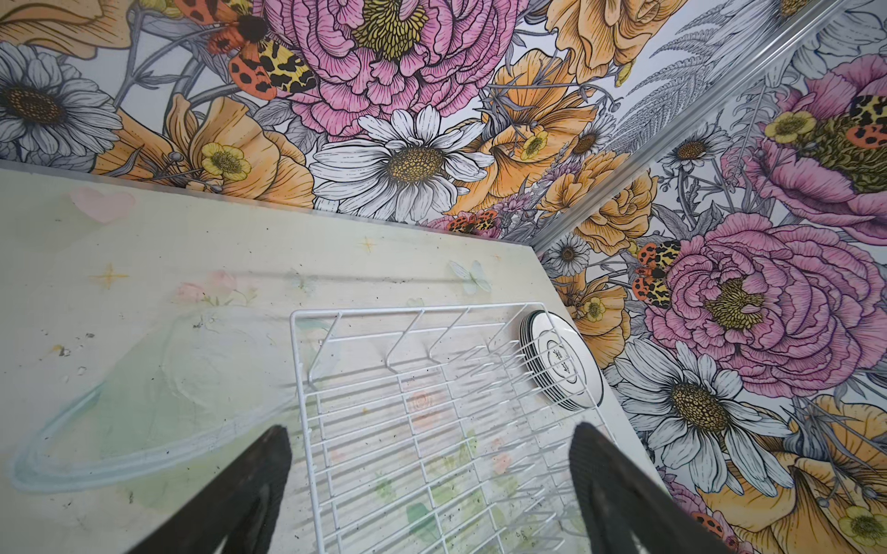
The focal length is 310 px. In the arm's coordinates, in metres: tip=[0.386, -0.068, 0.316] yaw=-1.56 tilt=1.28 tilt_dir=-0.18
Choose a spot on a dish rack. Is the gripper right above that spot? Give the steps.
Dish rack: pixel (435, 433)
Going straight down, the gripper lands at: (248, 541)
Error right in the picture ≈ 0.202 m
Error up in the picture ≈ 0.115 m
Picture right, in the arm's axes = (cos(yaw), sin(yaw)) = (cos(-1.56), sin(-1.56)) = (0.011, -1.000)
Picture up, in the arm's axes = (-sin(yaw), cos(yaw)) = (1.000, 0.011)
Move = error right * picture right + error up * picture up = 0.202 * (0.011, -1.000) + 0.115 * (1.000, 0.011) = (0.117, -0.201) m
Target = tip + move = (0.386, -0.068) + (0.117, -0.201) = (0.503, -0.269) m
Length of the move = sqrt(0.117^2 + (-0.201)^2) = 0.233 m
Lined up (within 0.02 m)? 0.233 >= 0.02, so no
